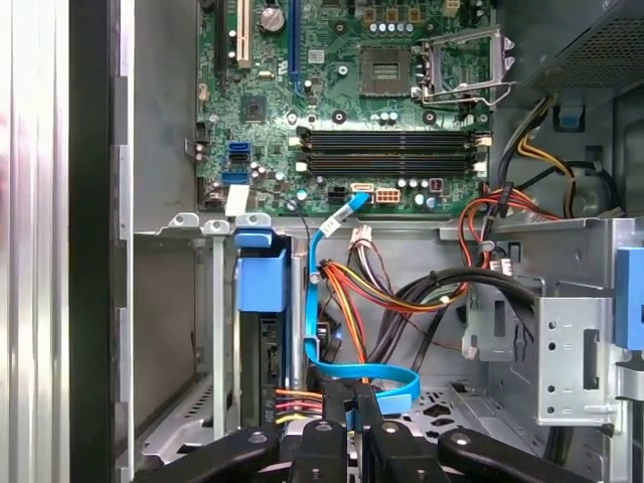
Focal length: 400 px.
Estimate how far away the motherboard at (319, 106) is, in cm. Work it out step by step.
Real size ≈ 24.5 cm
Edge pixels: (198, 106), (489, 108)
Size in pixels = √((489 − 198)² + (108 − 106)²) = 291 px
Depth = focal length × real size / size in pixels = 400 × 24.5 / 291 = 33.7 cm
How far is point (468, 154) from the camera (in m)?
0.325
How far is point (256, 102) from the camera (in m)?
0.335
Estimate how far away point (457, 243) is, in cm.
34.3
